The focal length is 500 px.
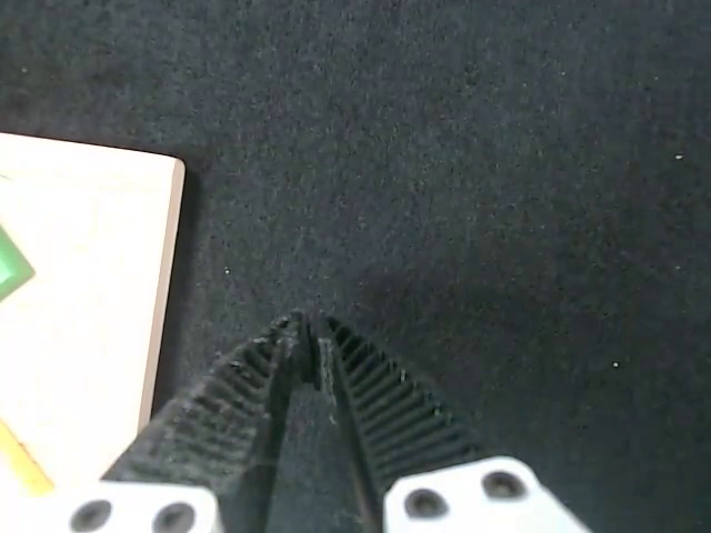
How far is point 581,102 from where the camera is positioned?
14.6 cm

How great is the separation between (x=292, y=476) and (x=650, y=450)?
0.10 m

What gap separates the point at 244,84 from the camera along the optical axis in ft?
0.48

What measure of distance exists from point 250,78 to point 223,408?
0.317 ft

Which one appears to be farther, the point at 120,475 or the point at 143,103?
the point at 143,103

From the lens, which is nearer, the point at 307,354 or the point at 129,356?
the point at 307,354

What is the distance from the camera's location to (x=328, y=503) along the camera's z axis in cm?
14.9

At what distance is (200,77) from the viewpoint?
14.8 cm

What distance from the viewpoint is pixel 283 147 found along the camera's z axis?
0.15 metres

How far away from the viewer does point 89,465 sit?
0.489 feet

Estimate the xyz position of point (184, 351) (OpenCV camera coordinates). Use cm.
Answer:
(-4.8, 2.7, 14.9)

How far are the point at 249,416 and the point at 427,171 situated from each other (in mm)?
87

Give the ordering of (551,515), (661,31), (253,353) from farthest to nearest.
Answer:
(661,31) → (253,353) → (551,515)

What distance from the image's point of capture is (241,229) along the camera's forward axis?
14.8 centimetres

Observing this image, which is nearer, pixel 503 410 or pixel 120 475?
pixel 120 475

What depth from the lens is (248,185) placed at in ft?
0.49

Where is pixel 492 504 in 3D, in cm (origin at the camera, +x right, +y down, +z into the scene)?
(2.1, 3.6, 7.4)

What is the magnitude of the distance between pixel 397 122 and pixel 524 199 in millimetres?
43

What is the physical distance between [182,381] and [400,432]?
0.271 ft

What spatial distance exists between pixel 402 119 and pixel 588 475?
117 mm

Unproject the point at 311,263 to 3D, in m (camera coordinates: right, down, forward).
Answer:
(-0.011, 0.001, 0.148)

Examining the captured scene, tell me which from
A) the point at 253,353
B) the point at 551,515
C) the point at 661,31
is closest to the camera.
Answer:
the point at 551,515

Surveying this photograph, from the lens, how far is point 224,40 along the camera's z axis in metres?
0.15
